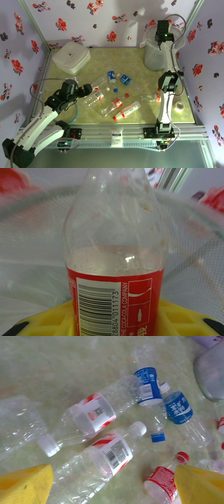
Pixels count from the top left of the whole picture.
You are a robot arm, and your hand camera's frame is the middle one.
What's the range from the camera to the surface at (51, 243)? In inches, please.
Answer: 6 inches
Need depth of the surface at (48, 313) from the camera. In inches, please.
Answer: 3 inches
Judging from the image, how far is the Coca-Cola bottle @ (115, 255) from the surface at (51, 243)? In inches, please.
Answer: 5 inches
Could you check which is nearer to the camera, the Coca-Cola bottle @ (115, 255) or the surface at (193, 221)?
Answer: the Coca-Cola bottle @ (115, 255)
Which sits further from the lens, the surface at (170, 296) or the surface at (205, 280)?
Answer: the surface at (170, 296)
